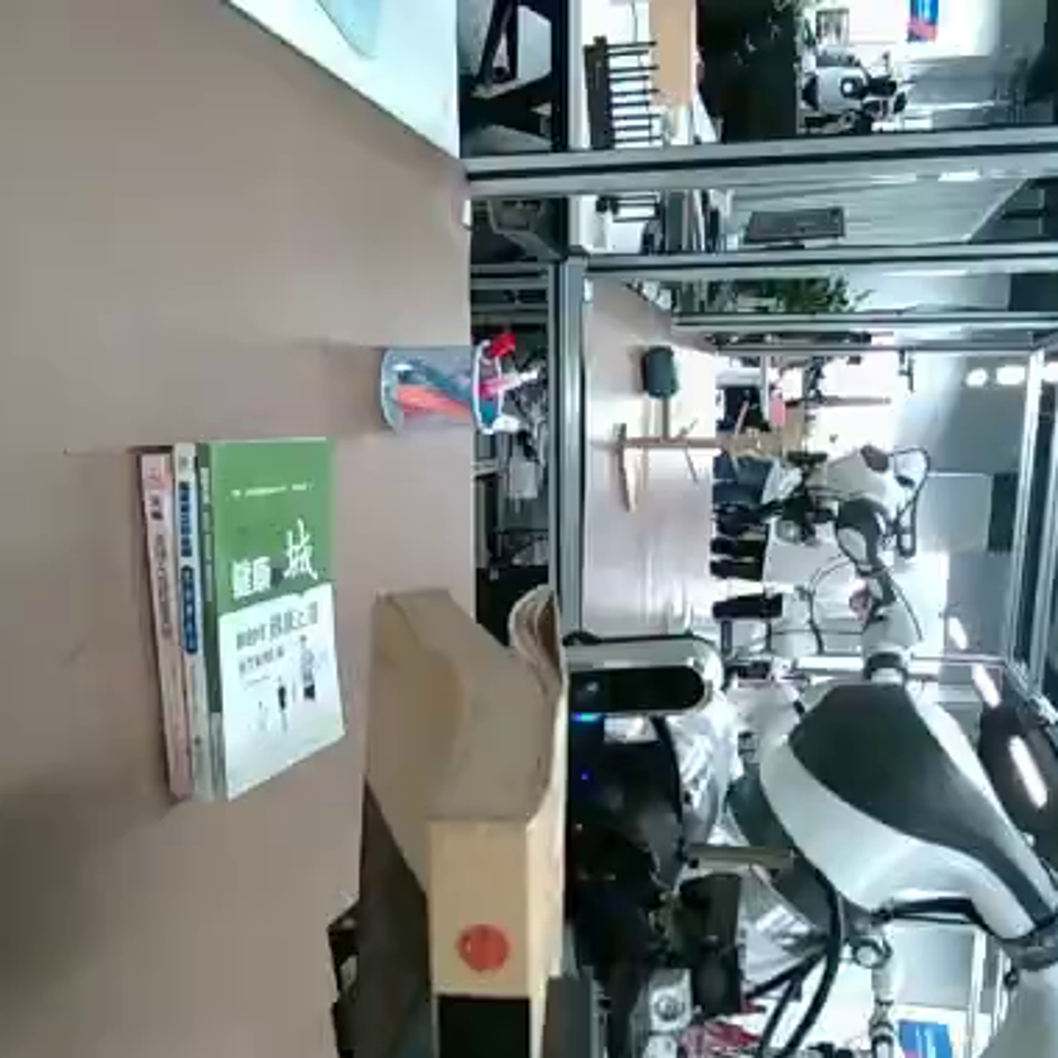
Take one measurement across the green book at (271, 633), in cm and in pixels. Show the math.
Real size ~ 23.6 cm
Edge pixels: (262, 440), (278, 771)
Size in pixels = sqrt((278 - 262)**2 + (771 - 440)**2) = 331 px
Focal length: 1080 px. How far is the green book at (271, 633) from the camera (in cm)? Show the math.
Distance from the camera = focal length * real size / size in pixels = 1080 * 23.6 / 331 = 77.0 cm
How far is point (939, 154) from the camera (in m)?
1.11
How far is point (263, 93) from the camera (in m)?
0.80
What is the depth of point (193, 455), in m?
0.67
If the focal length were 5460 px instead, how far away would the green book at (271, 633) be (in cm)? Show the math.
Distance from the camera = focal length * real size / size in pixels = 5460 * 23.6 / 331 = 389.3 cm
